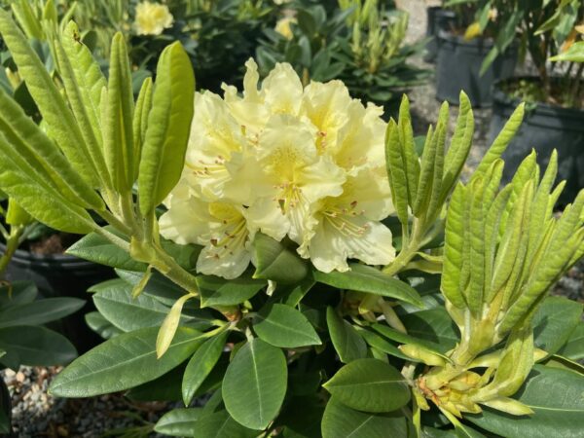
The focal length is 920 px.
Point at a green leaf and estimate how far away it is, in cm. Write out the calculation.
Location: (165, 127)
Opposite edges: (146, 215), (181, 46)
Size in pixels = √((181 − 146)² + (215 − 46)²) = 173 px
Actual size ≈ 9.6 cm
Depth = focal length × actual size ÷ size in pixels = 920 × 9.6 ÷ 173 = 51.1 cm
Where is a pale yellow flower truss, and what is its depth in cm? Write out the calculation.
Location: (282, 174)
Opposite edges: (181, 180), (383, 170)
Size in pixels = √((383 − 181)² + (180 − 170)²) = 202 px
Actual size ≈ 14.0 cm
Depth = focal length × actual size ÷ size in pixels = 920 × 14.0 ÷ 202 = 63.8 cm
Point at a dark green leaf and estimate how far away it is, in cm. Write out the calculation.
Location: (124, 362)
Opposite edges: (50, 387), (200, 335)
Size in pixels = √((200 − 50)² + (387 − 335)²) = 159 px
Actual size ≈ 11.2 cm
Depth = focal length × actual size ÷ size in pixels = 920 × 11.2 ÷ 159 = 64.8 cm
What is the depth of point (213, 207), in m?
0.64
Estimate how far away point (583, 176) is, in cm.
194.5
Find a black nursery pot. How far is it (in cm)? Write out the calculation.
Location: (469, 68)
Opposite edges: (436, 68), (514, 69)
Size in pixels = √((514 − 436)² + (69 − 68)²) = 78 px
Actual size ≈ 23.4 cm
Depth = focal length × actual size ÷ size in pixels = 920 × 23.4 ÷ 78 = 276.0 cm
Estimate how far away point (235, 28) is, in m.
2.15
